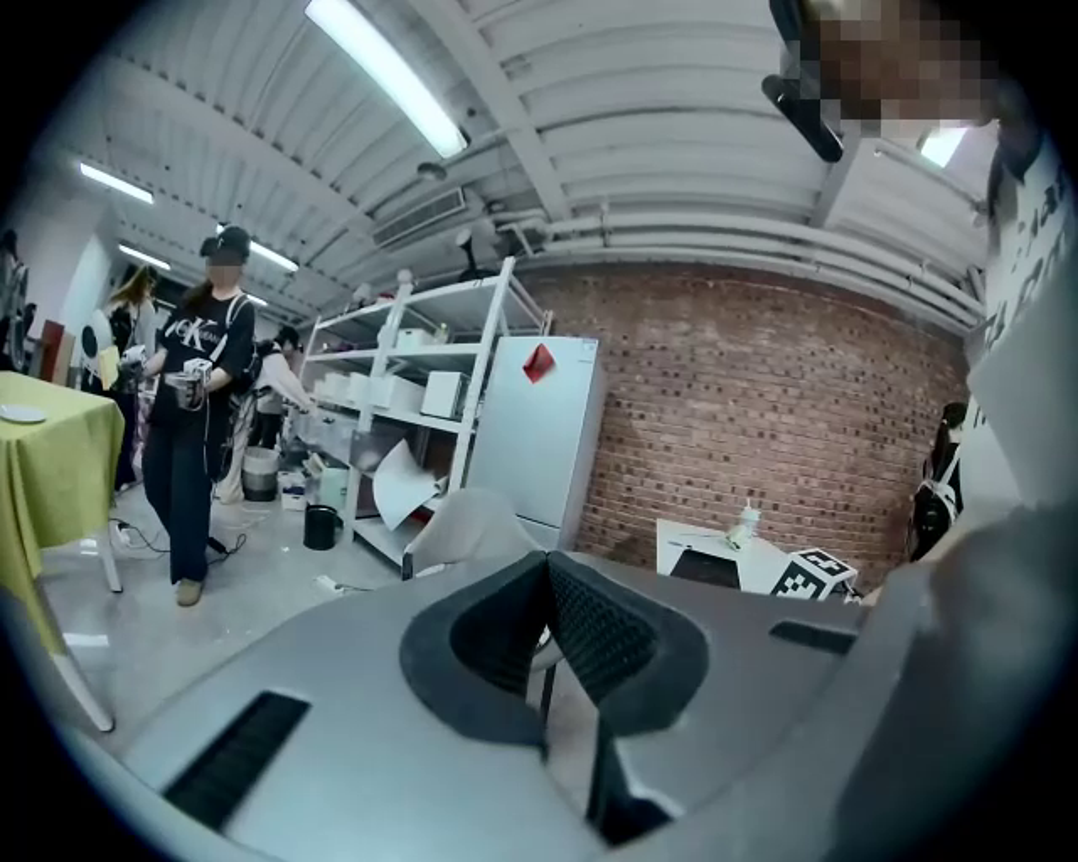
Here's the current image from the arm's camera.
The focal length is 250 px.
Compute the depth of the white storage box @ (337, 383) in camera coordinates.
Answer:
185 cm.
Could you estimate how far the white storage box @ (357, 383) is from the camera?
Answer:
165 cm.
